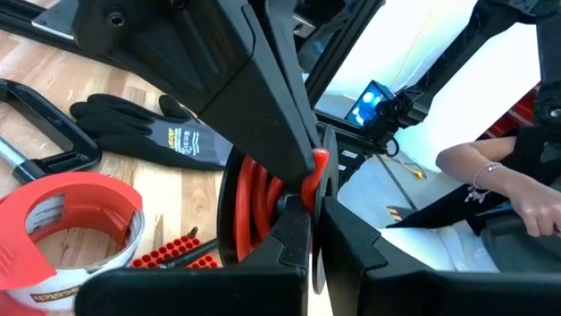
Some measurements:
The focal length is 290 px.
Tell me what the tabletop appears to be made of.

The tabletop looks like it's made of wood.

Estimate the distance from the camera to the surface at (366, 142). Roughly is fine.

About 0.70 m from the camera.

Who is nearer to the camera, the tape dispenser located at (70, 224) or the surface at (220, 120)?

The surface at (220, 120) is closest.

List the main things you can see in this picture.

robot gripper, work glove, tape dispenser, red cable, wooden table, person's arm

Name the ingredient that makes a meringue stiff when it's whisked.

egg whites

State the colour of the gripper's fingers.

The gripper's fingers are black.

